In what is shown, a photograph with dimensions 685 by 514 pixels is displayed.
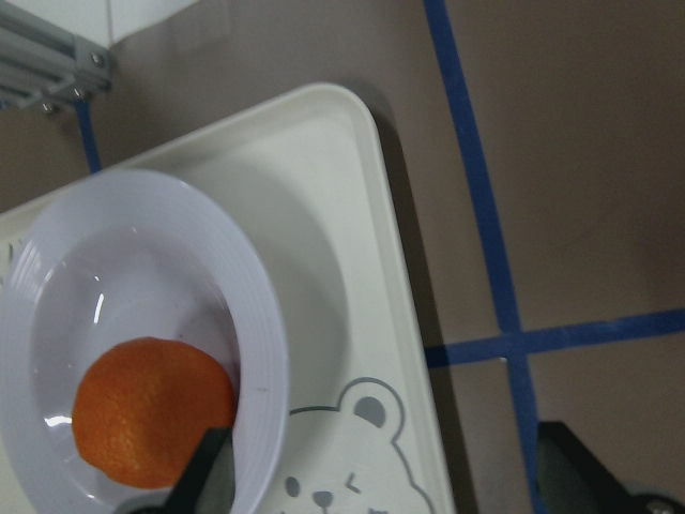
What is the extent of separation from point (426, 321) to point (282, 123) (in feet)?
0.428

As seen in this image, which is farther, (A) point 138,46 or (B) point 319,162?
(A) point 138,46

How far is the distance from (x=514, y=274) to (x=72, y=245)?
0.795 feet

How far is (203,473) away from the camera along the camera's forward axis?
0.392 ft

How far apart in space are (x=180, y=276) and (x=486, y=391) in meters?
0.174

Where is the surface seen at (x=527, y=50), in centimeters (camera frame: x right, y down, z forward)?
(8.2, -9.3, 22.4)

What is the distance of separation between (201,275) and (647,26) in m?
0.239

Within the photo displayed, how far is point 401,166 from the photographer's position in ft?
0.811

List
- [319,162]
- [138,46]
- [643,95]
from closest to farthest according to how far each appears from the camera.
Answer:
[643,95] → [319,162] → [138,46]

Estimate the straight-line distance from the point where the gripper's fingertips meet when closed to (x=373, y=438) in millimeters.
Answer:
95

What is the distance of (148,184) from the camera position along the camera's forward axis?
26.6cm

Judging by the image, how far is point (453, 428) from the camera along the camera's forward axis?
23.5cm

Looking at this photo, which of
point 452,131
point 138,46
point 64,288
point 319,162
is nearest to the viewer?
point 452,131

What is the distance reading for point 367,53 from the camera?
0.256 m

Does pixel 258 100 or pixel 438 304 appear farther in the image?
pixel 258 100

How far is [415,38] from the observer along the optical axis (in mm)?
245

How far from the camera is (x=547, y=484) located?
13.8 centimetres

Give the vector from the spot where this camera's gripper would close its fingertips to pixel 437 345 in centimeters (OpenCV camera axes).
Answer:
(3.3, -1.5, 7.9)

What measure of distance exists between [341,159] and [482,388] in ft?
0.432

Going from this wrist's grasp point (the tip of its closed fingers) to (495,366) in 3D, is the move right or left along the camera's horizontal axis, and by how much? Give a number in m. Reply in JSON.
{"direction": "right", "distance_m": 0.057}

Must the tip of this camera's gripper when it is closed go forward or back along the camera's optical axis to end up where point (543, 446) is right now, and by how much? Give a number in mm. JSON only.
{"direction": "back", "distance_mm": 20}

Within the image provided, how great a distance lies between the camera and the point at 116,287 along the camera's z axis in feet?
0.983

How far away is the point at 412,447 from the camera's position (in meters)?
0.241

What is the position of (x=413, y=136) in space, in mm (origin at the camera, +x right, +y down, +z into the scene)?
(34, -59, 245)

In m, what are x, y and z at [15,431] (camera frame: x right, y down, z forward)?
(-0.200, 0.106, 0.300)

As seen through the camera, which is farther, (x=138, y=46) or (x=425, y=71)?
(x=138, y=46)

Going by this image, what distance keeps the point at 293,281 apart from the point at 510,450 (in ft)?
0.439
